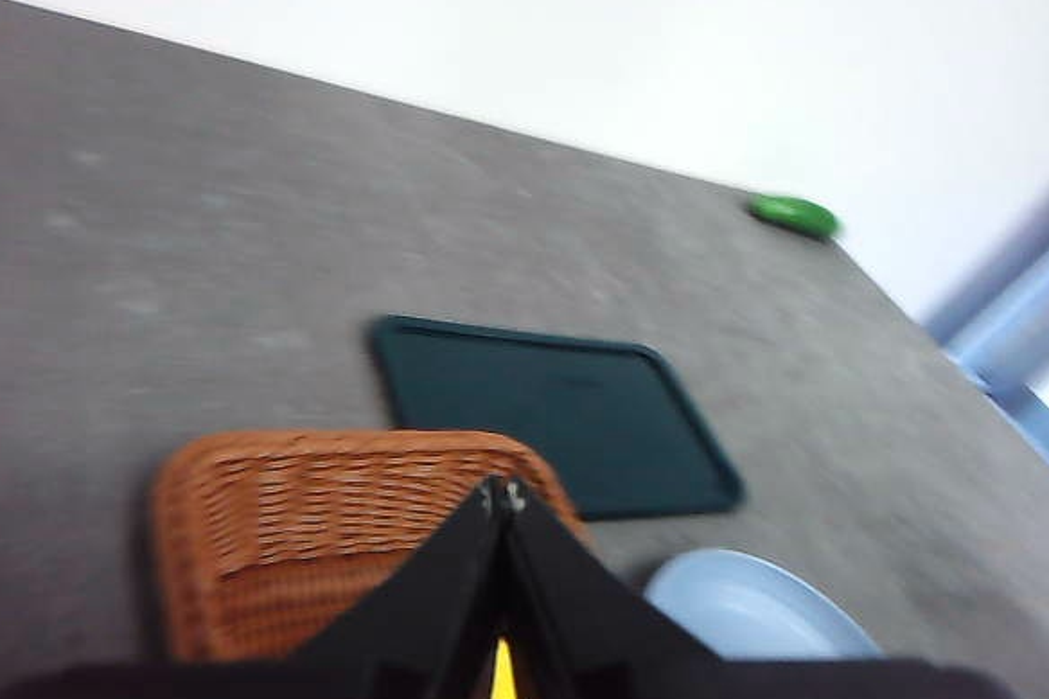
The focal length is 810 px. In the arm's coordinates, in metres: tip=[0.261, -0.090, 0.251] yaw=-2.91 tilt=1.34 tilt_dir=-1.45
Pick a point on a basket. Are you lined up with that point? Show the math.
Basket: pixel (311, 527)
Where the gripper would land if lowered straight down: below the image
Offset right in the image ~ 0.003 m
Offset up in the image ~ 0.164 m
Image right, in the arm's axes = (cos(yaw), sin(yaw)) = (cos(-2.91), sin(-2.91)) = (-0.973, -0.230)
Image up, in the arm's axes = (-sin(yaw), cos(yaw)) = (0.230, -0.973)
Move = offset right * image right + offset up * image up = 0.003 * (-0.973, -0.230) + 0.164 * (0.230, -0.973) = (0.035, -0.160) m
New position = tip + move = (0.261, -0.090) + (0.035, -0.160) = (0.296, -0.250) m
Length of the move = sqrt(0.035**2 + (-0.160)**2) = 0.164 m
Lined up (within 0.02 m)? 0.164 >= 0.02, so no
